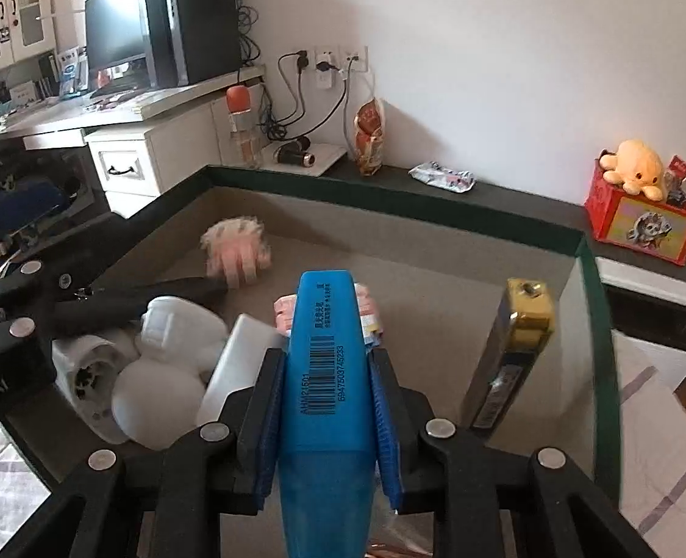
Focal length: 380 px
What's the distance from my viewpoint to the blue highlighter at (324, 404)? About 0.099 m.
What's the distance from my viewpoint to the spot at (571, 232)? About 0.197 m.
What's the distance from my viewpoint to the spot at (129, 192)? About 0.931 m.
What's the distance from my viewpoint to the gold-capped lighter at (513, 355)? About 0.119 m.
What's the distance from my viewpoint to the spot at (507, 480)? About 0.068 m.
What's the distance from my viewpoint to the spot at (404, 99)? About 1.039 m.
